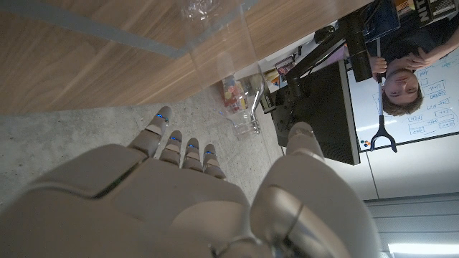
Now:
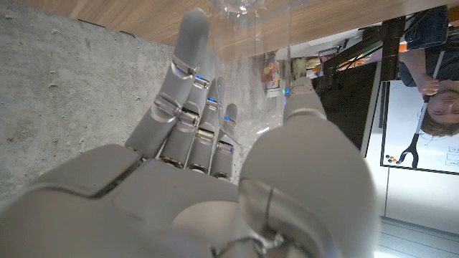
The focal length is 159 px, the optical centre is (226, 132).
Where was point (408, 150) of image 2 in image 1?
[379, 134]
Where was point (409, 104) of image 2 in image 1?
[362, 87]
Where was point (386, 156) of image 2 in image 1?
[361, 142]
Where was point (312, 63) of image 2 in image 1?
[271, 77]
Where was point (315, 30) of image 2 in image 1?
[270, 43]
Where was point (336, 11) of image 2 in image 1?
[294, 12]
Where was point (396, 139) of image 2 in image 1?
[364, 124]
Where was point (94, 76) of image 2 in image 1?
out of view
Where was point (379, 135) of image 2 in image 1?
hidden
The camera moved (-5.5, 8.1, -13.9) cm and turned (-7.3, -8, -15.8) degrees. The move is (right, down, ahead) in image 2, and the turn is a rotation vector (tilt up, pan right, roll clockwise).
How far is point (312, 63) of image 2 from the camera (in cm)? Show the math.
In image 1: (271, 77)
Lens distortion: small, but non-square pixels can throw off triangulation
Estimated depth ≈ 103.4 cm
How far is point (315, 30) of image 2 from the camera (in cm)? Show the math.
In image 1: (270, 43)
Lens distortion: small, but non-square pixels can throw off triangulation
Estimated depth ≈ 43.3 cm
